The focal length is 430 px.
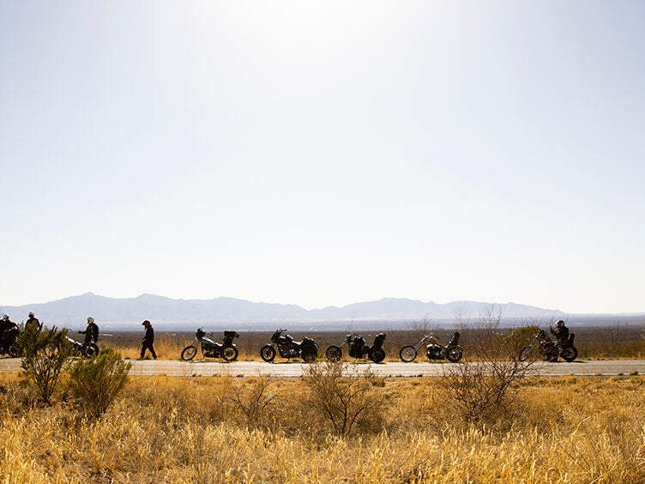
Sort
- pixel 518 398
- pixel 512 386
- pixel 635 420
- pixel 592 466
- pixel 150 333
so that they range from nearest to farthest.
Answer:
pixel 592 466 → pixel 635 420 → pixel 518 398 → pixel 512 386 → pixel 150 333

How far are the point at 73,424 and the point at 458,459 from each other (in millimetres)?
5616

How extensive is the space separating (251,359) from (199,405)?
15.6 metres

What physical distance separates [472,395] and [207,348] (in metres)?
15.1

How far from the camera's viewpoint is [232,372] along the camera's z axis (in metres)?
15.4

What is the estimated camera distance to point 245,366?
18.8 meters

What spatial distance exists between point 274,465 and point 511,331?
8524mm

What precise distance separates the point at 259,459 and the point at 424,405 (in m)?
5.90

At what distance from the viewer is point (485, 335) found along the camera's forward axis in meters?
10.4

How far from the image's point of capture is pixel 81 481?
14.8 ft

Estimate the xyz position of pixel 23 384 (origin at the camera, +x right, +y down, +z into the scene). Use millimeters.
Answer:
(-6762, 3236, 9282)

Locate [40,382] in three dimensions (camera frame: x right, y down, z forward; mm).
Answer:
(-5761, 2888, 8414)

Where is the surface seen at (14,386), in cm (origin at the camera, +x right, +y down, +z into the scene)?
(-715, 338, 950)

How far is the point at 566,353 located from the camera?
22.4 meters

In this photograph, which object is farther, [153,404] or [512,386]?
[512,386]

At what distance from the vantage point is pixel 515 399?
9.98 metres

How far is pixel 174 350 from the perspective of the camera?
80.1 feet

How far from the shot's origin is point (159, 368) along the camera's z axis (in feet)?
52.7

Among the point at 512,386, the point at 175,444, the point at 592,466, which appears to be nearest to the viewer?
the point at 592,466

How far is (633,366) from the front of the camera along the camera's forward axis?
1910 centimetres

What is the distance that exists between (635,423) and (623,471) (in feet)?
7.98

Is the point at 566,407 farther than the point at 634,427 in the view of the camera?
Yes

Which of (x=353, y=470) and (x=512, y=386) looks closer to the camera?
(x=353, y=470)
